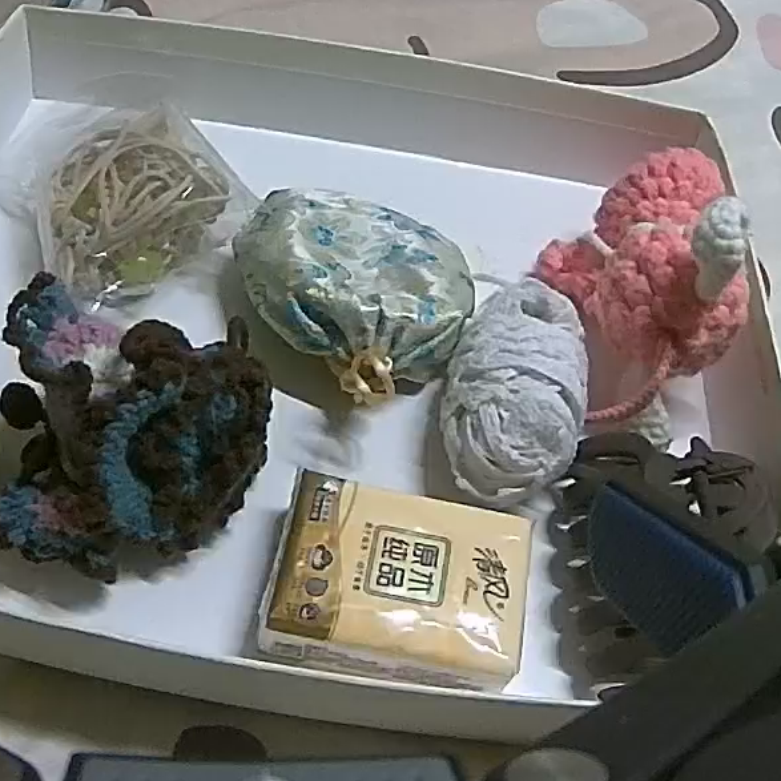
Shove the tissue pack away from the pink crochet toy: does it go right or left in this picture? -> Left.
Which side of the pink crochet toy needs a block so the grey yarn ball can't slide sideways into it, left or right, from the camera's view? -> Left.
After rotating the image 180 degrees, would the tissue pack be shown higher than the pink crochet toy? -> Yes.
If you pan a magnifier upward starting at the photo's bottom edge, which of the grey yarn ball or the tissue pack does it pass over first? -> The tissue pack.
